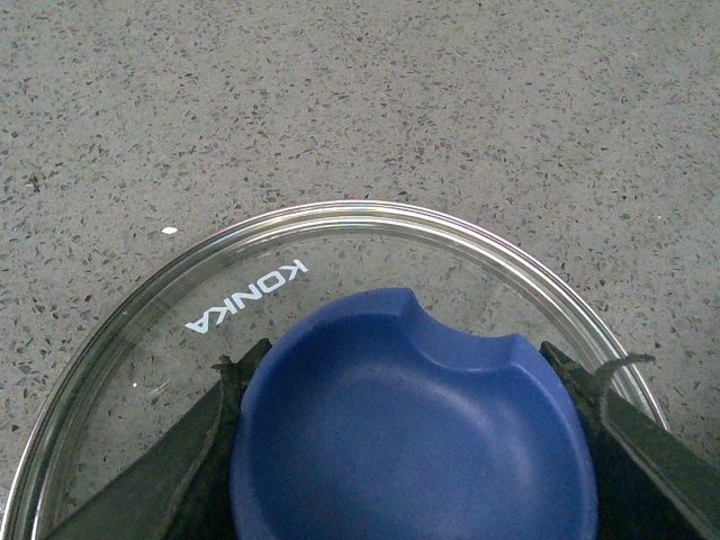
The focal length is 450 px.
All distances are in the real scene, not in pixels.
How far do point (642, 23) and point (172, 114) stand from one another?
0.778ft

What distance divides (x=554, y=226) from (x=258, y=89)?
12.6cm

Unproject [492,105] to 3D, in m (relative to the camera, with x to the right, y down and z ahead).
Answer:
(0.056, -0.073, 0.189)

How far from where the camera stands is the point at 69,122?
0.533 feet

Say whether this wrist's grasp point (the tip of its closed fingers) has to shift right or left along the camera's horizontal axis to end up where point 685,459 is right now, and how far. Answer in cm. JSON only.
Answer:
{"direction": "right", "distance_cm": 3.8}

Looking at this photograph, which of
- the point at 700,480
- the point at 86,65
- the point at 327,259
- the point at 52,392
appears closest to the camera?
the point at 700,480

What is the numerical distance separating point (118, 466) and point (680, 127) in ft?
0.81

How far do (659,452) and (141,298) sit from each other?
12.3 centimetres

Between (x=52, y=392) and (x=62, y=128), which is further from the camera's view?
(x=62, y=128)

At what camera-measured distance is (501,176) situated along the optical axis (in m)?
0.17

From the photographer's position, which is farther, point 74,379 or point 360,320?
point 74,379

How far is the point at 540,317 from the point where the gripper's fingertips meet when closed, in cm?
6.3

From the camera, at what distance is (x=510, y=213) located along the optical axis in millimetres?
163

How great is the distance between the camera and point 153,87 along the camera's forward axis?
0.17m

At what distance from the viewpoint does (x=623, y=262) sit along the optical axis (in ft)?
0.52

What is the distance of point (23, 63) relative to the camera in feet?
0.57

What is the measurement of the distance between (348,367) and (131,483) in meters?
0.04

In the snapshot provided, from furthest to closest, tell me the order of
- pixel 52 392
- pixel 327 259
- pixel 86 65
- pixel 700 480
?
pixel 86 65 > pixel 327 259 > pixel 52 392 > pixel 700 480

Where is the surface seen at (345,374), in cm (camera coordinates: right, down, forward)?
(-0.2, 1.7, 8.0)

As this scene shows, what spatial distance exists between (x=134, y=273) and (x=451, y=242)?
100mm

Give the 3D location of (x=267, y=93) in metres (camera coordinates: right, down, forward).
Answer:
(-0.037, -0.073, 0.178)

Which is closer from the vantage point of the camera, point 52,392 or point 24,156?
point 52,392

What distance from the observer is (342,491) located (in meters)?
0.07

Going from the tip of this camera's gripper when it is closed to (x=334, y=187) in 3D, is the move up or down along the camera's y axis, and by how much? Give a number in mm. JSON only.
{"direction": "up", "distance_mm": 50}

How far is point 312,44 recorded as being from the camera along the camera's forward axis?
196 millimetres

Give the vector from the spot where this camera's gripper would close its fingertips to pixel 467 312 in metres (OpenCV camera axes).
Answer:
(0.024, -0.007, 0.041)

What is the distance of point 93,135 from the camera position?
0.527ft
